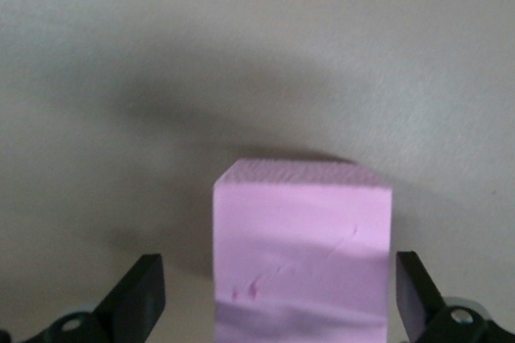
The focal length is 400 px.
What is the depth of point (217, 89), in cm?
18.8
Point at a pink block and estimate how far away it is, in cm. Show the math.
Pixel: (302, 227)
Opposite edges: (214, 258), (387, 258)
Span in pixels = 387 - 214 = 173 px
True span ≈ 5.8 cm
Depth = focal length × true span / span in pixels = 400 × 5.8 / 173 = 13.4 cm
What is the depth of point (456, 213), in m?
0.19
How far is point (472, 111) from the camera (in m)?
0.19
